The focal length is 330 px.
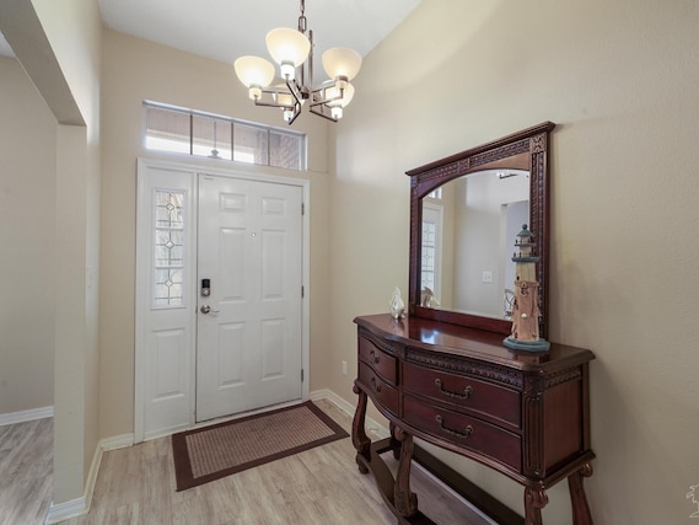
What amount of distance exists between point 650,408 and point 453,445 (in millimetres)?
719

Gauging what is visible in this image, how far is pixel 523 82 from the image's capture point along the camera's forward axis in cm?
160

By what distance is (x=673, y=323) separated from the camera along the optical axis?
1.10 metres

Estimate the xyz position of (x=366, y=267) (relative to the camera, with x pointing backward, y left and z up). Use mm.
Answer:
(-2766, -149, -41)

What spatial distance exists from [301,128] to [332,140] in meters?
0.32

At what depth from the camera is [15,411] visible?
9.46 ft

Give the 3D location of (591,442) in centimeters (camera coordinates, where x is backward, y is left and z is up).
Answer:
(-131, -98, -73)

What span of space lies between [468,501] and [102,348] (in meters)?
2.63

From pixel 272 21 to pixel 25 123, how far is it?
2284 mm

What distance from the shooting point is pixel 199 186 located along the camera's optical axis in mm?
2793

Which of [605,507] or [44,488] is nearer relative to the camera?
[605,507]

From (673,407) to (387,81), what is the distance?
2.53 meters

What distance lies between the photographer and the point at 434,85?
84.0 inches

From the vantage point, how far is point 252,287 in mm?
3016

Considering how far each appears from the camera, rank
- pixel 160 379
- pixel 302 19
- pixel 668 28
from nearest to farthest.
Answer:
pixel 668 28
pixel 302 19
pixel 160 379

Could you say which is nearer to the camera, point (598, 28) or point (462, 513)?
point (598, 28)

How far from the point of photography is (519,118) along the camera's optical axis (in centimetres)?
162

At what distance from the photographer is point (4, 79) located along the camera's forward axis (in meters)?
2.84

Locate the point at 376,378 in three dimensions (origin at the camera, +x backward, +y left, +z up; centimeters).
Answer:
(-181, -15, -63)

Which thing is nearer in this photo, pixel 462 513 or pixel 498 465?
pixel 498 465

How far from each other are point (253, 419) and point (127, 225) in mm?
1850

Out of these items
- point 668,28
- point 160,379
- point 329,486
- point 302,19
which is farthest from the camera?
point 160,379

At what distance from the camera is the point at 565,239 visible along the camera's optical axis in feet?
4.63
